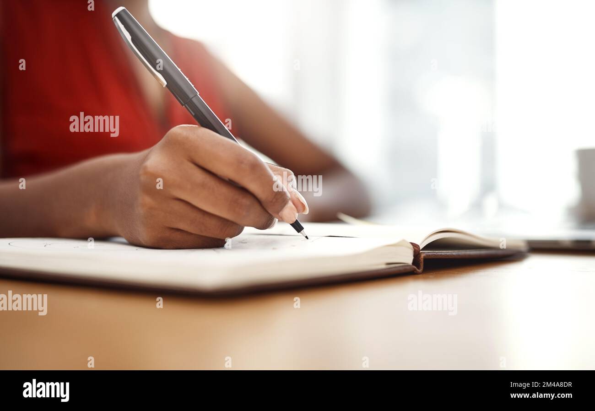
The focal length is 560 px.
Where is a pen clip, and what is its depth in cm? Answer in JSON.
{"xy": [137, 52], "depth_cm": 26.1}
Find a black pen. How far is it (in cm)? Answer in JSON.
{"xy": [170, 77], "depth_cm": 25.8}
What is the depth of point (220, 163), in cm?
23.5
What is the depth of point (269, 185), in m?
0.238
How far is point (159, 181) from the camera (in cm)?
24.4
